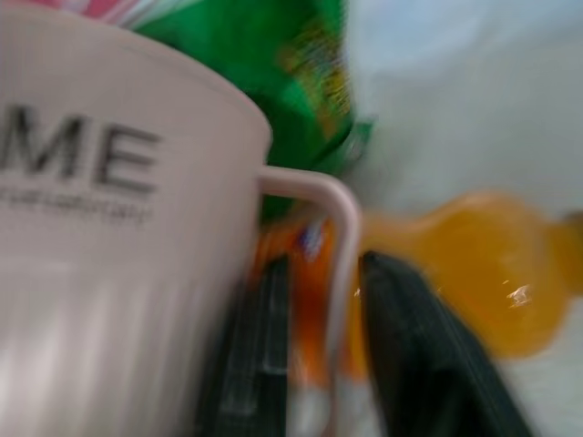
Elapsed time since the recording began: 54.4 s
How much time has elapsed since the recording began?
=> 54.4 s
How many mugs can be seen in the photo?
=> Just one
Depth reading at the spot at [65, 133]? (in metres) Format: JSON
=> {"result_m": 0.062}
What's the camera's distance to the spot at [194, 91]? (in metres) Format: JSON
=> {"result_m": 0.072}
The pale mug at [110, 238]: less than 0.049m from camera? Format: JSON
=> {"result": false}
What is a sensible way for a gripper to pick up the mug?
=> Grasp it gently by the handle and keep it upright in case there is something inside.
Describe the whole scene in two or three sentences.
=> A pale mug with dark lettering fills the left side, with dark gripper fingers near its handle. Behind it are a shiny green package and a rounded orange object that looks like a bottle, all on a light surface. The picture is quite blurry.
